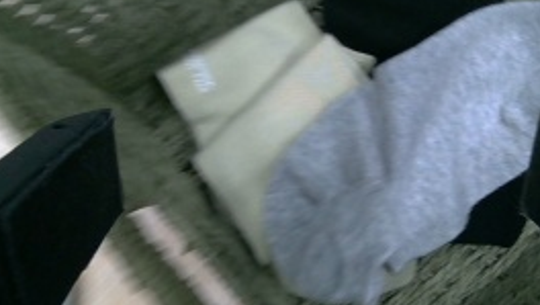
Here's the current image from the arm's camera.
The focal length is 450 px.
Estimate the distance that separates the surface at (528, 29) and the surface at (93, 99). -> 17.2 centimetres
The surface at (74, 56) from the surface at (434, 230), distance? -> 16.6 centimetres
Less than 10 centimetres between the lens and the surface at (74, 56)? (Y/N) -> N
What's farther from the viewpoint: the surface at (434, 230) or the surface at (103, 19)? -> the surface at (103, 19)
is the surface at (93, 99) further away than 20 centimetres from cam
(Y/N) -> N
